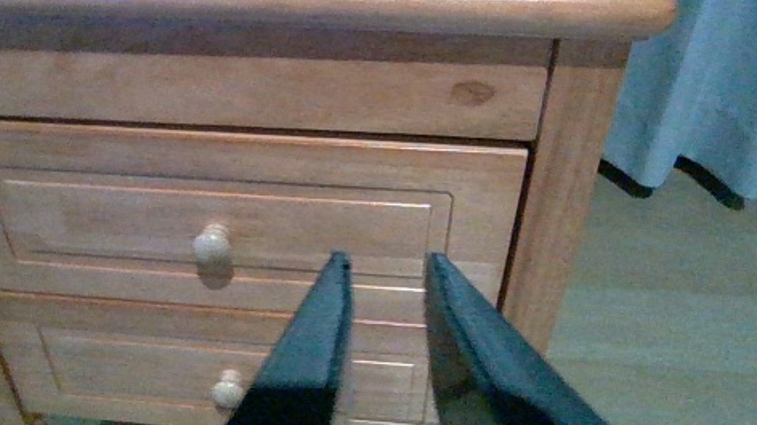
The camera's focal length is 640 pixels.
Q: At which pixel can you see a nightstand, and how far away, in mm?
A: x=220, y=84, 357 mm
